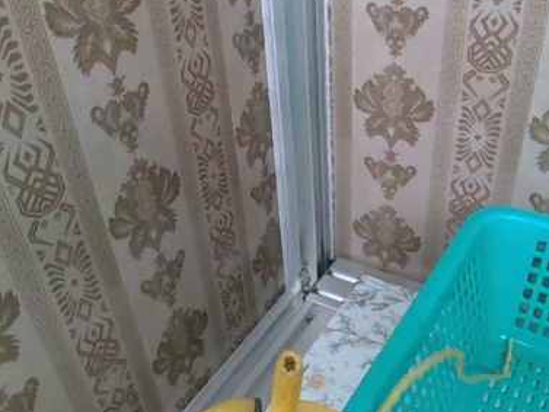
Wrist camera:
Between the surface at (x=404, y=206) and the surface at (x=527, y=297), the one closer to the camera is the surface at (x=527, y=297).
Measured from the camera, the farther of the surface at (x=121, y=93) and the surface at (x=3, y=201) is the surface at (x=121, y=93).
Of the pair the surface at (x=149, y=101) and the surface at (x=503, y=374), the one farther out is the surface at (x=503, y=374).
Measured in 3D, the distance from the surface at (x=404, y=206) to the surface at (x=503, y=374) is 167 millimetres.
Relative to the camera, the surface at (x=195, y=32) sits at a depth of 386 millimetres.
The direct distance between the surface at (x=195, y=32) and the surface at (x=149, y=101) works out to 61 millimetres.
